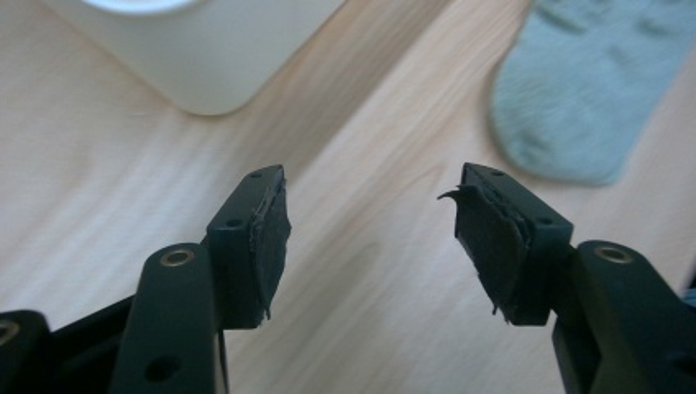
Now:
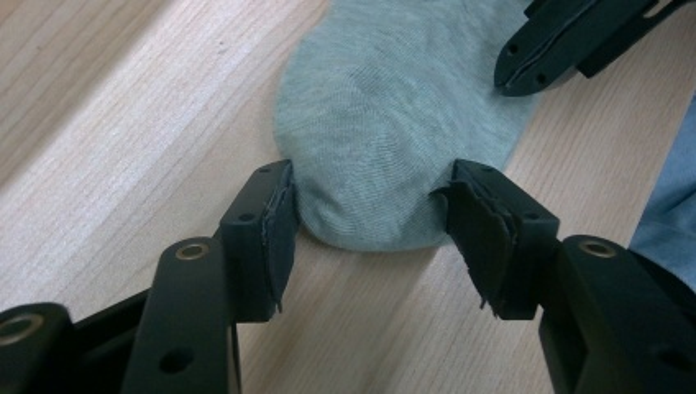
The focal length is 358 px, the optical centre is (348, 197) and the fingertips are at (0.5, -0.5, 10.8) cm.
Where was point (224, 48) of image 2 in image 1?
[455, 59]
